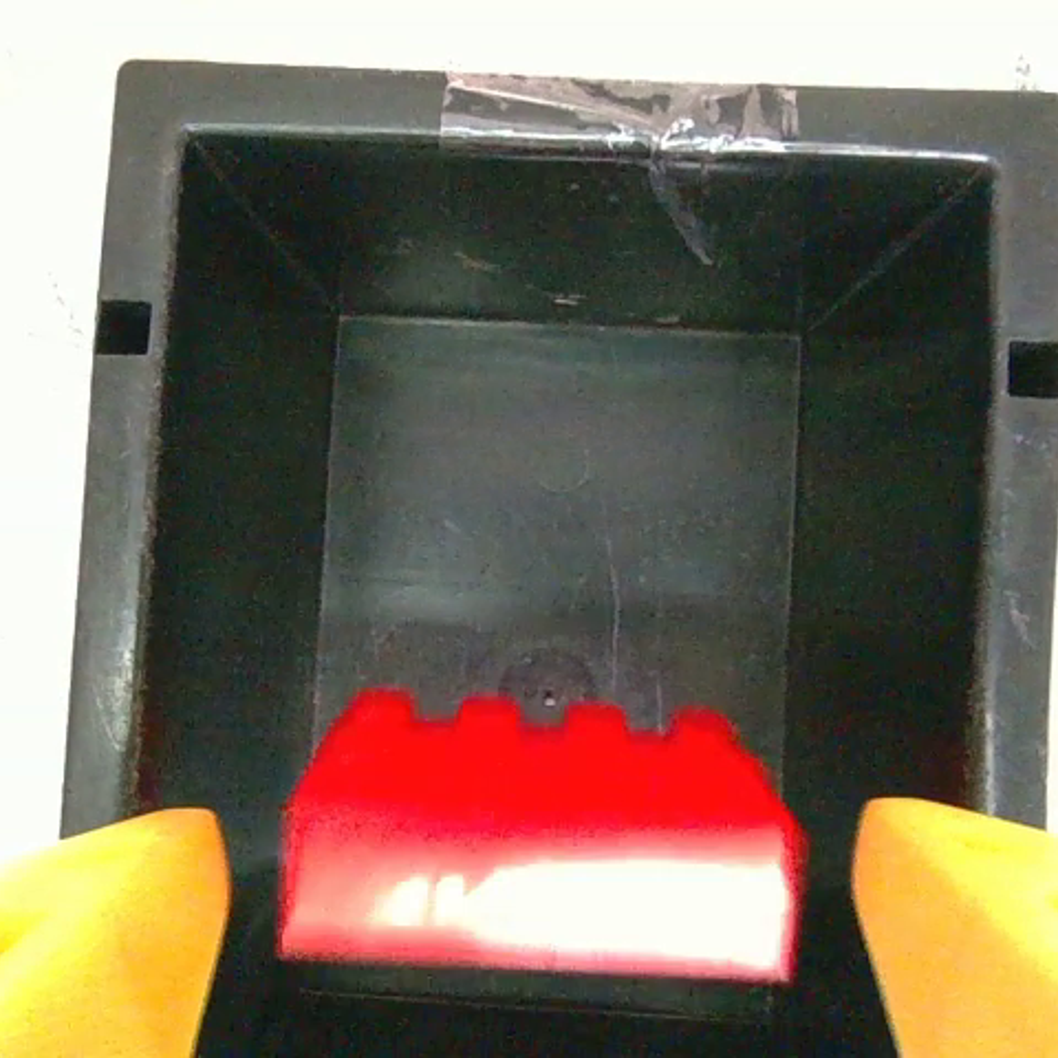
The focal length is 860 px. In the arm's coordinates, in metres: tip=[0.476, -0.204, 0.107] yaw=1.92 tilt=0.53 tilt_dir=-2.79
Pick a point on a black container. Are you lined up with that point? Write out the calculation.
Black container: pixel (139, 441)
Going straight down, the gripper lands at: (539, 727)
Offset right in the image: about -0.049 m
Offset up in the image: about 0.047 m
Image right, in the arm's axes = (cos(yaw), sin(yaw)) = (cos(1.92), sin(1.92)) = (-0.342, 0.940)
Image up, in the arm's axes = (-sin(yaw), cos(yaw)) = (-0.940, -0.342)
Move = offset right * image right + offset up * image up = -0.049 * (-0.342, 0.940) + 0.047 * (-0.940, -0.342) = (-0.027, -0.062) m
Target = tip + move = (0.476, -0.204) + (-0.027, -0.062) = (0.449, -0.266) m
Length of the move = sqrt((-0.027)^2 + (-0.062)^2) = 0.068 m
Lined up (within 0.02 m)? 0.068 >= 0.02, so no
